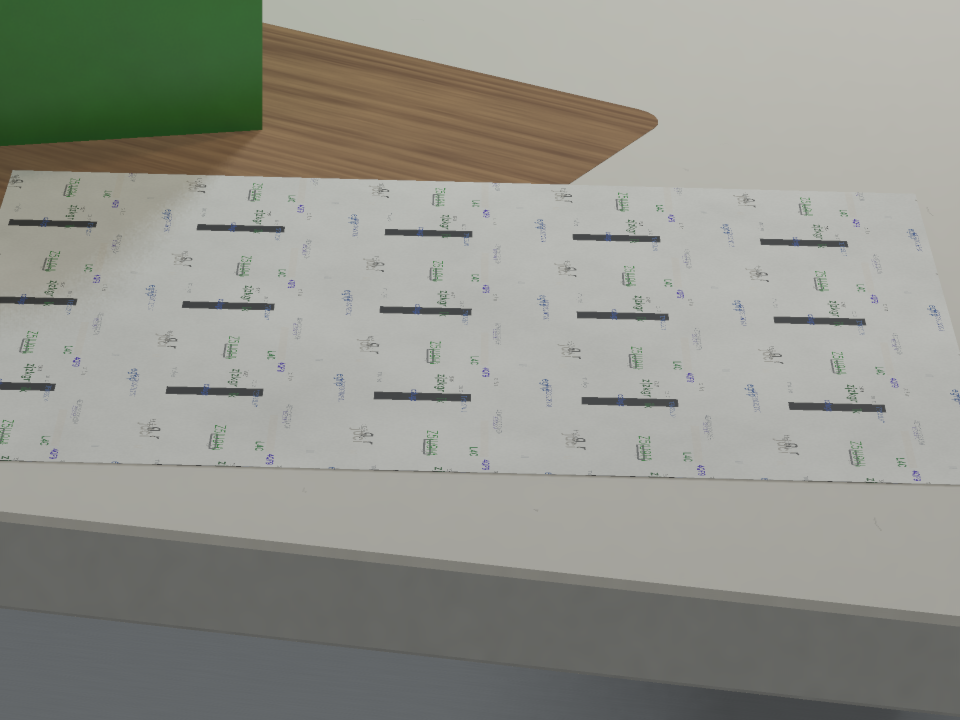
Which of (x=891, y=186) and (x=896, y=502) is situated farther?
(x=891, y=186)

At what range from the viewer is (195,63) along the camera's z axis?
3.922 feet

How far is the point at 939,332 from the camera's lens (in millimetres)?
1076

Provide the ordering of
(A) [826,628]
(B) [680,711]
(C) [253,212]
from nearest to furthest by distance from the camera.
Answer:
(A) [826,628] < (C) [253,212] < (B) [680,711]

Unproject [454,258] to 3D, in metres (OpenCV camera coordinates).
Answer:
(-0.008, -0.032, 1.116)

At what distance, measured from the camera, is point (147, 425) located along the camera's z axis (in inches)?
39.53

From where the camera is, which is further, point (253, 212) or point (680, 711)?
point (680, 711)

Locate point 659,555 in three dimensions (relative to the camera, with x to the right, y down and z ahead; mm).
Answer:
(47, 52, 943)

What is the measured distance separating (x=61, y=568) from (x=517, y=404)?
0.146 metres

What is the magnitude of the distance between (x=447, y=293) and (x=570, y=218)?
7.3 cm

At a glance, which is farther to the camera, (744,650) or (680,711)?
(680,711)

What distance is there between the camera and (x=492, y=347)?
105.7 centimetres

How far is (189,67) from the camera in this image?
1.195 metres

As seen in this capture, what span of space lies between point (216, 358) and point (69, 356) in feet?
0.141

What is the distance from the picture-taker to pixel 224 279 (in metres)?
1.097

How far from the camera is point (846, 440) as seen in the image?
39.67 inches

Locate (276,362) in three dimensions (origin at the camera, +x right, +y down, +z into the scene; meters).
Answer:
(-0.060, 0.001, 1.044)

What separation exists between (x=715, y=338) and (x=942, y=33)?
293 mm

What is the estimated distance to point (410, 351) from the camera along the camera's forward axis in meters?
1.053

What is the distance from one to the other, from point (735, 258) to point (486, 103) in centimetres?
15.2

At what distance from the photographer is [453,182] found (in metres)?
1.173

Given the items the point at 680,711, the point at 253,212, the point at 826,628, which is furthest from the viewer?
the point at 680,711

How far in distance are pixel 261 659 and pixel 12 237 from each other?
1502 mm
